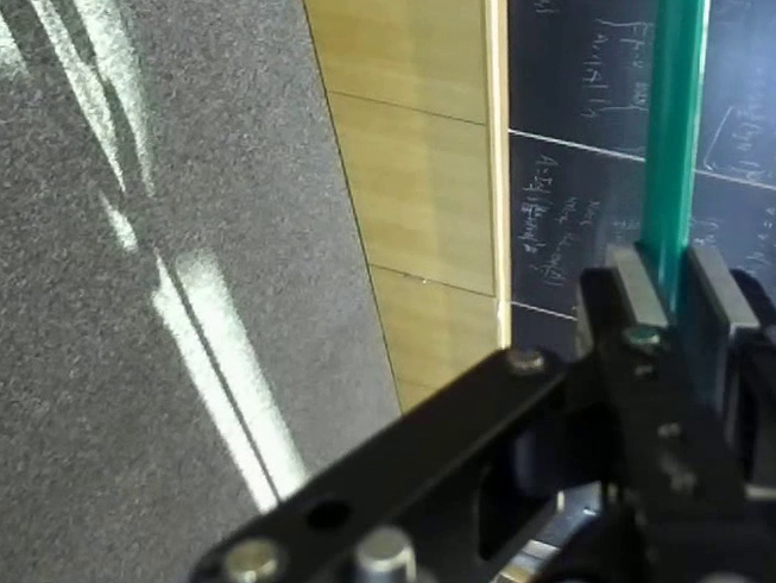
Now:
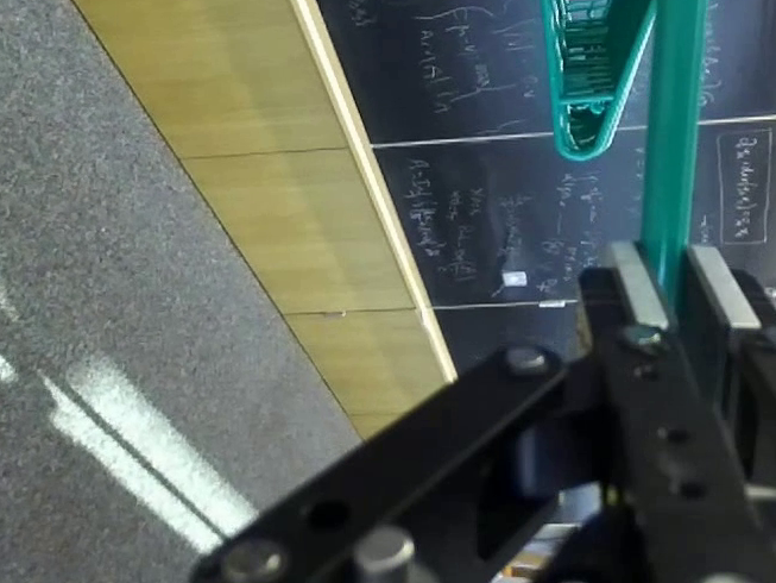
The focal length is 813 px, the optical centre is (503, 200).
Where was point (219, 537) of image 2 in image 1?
[255, 453]
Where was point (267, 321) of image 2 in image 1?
[353, 266]
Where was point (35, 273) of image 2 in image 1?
[178, 157]
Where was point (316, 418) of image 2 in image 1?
[367, 370]
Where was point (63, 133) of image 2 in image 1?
[239, 36]
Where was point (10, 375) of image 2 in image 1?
[131, 245]
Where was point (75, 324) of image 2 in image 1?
[196, 215]
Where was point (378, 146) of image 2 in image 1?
[515, 133]
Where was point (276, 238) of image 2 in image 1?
[388, 190]
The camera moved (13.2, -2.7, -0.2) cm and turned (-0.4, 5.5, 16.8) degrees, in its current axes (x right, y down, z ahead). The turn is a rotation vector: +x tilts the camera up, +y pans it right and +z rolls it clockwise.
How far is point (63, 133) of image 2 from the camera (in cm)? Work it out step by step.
Match in image 1: (239, 36)
Lens distortion: small
Without the rotation = (239, 36) rotated by (0.4, -5.5, -16.8) degrees = (111, 122)
Shift in x = 111 - 63 = 48 px
Pixels from centre = 111 - 503 = -392 px
Depth = (focal length × move right - pixels from centre × move ahead) / shift = (813 × 13.2 - (-392) × (-0.2)) / 48 = (10731.6 - 78.4) / 48 = 10653.2 / 48 = 221.9 cm
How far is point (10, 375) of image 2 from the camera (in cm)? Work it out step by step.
Match in image 1: (131, 245)
Lens distortion: small
Without the rotation = (131, 245) rotated by (0.4, -5.5, -16.8) degrees = (64, 364)
Shift in x = 64 - 10 = 54 px
Pixels from centre = 64 - 503 = -439 px
Depth = (focal length × move right - pixels from centre × move ahead) / shift = (813 × 13.2 - (-439) × (-0.2)) / 54 = (10731.6 - 87.8) / 54 = 10643.8 / 54 = 197.1 cm
